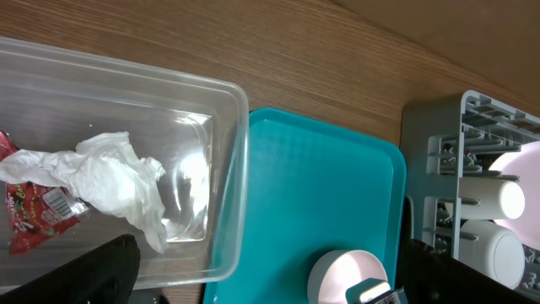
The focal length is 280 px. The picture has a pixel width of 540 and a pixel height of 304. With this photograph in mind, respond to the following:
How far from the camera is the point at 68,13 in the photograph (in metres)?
0.306

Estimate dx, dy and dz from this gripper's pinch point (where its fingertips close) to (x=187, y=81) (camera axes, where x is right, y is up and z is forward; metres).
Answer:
(-0.075, 0.098, 0.153)

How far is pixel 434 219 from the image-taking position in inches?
16.12

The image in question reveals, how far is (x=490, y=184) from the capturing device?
0.418 metres

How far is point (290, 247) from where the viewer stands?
15.26 inches

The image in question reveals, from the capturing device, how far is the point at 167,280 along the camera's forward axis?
285mm

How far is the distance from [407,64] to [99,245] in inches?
21.96

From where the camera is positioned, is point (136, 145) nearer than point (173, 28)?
Yes

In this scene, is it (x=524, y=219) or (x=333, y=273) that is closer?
(x=333, y=273)

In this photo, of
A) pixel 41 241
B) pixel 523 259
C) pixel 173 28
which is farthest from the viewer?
pixel 523 259

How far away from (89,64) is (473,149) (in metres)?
0.604

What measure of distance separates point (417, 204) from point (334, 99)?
214 millimetres

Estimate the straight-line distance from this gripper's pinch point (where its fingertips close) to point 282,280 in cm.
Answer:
31.9

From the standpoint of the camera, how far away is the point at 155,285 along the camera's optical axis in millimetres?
276

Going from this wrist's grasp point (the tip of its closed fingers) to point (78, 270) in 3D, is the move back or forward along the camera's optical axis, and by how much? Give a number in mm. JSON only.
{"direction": "back", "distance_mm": 29}

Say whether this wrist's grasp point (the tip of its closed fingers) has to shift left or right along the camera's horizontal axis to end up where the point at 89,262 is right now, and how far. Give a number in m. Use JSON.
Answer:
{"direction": "left", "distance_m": 0.047}

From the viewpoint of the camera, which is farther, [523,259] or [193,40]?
[523,259]

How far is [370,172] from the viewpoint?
0.452 meters

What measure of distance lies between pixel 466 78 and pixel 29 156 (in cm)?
72.7

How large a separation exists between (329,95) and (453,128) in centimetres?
19.0

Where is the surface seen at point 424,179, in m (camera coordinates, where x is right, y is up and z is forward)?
(0.244, -0.042, 0.433)

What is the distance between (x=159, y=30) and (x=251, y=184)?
0.229m

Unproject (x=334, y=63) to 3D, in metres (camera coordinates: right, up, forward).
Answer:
(0.102, 0.144, 0.442)

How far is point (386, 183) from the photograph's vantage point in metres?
0.464

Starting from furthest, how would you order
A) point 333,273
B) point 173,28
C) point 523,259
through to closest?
1. point 523,259
2. point 333,273
3. point 173,28

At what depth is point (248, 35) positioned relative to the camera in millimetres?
387

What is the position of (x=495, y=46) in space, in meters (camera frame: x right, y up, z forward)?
(0.403, 0.192, 0.487)
